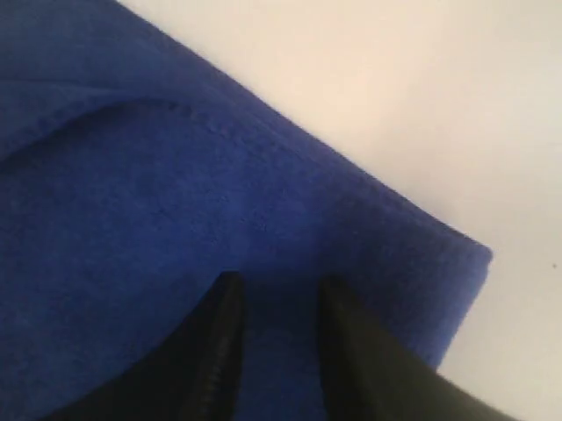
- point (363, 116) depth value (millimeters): 136
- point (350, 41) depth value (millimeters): 136
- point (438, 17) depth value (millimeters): 140
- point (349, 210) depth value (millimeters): 134
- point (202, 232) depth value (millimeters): 131
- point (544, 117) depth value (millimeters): 145
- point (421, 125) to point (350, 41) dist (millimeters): 35
